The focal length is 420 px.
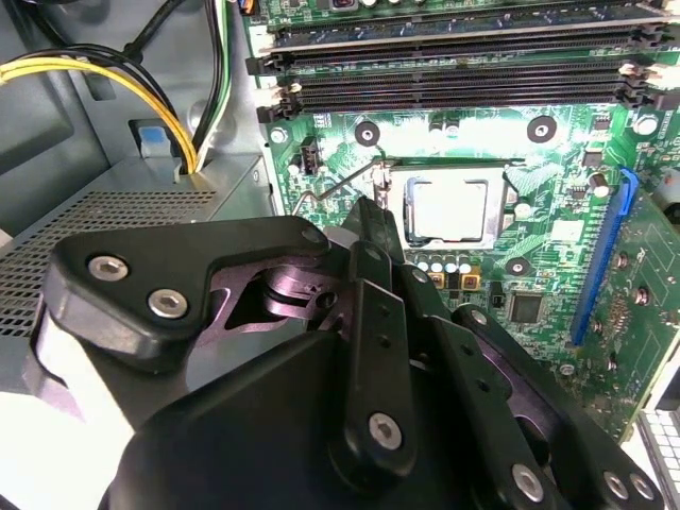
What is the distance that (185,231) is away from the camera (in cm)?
9.0

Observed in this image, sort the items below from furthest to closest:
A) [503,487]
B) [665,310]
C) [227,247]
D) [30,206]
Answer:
[30,206] → [665,310] → [227,247] → [503,487]

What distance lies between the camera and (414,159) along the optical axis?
0.654 feet

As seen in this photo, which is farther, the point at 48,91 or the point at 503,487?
the point at 48,91

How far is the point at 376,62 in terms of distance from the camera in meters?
0.174

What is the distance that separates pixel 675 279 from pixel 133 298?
0.166 m

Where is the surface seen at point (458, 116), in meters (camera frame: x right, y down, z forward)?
(0.052, -0.059, 0.183)

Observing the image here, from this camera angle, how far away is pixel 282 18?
0.173m

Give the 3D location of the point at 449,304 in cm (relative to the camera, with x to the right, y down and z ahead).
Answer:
(6.6, 3.1, 24.9)

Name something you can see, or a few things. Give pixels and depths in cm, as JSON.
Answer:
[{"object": "motherboard", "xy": [553, 266], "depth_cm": 21.9}, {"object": "cpu", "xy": [446, 206], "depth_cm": 20.4}]

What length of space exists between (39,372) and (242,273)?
0.043m

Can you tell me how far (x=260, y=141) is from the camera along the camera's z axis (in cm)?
22.0

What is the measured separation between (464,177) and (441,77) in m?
0.047

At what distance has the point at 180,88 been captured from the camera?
0.211 m

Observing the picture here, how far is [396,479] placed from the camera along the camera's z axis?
0.059 meters

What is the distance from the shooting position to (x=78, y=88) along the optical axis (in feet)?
0.731

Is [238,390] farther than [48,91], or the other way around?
[48,91]

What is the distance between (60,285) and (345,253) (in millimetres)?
76
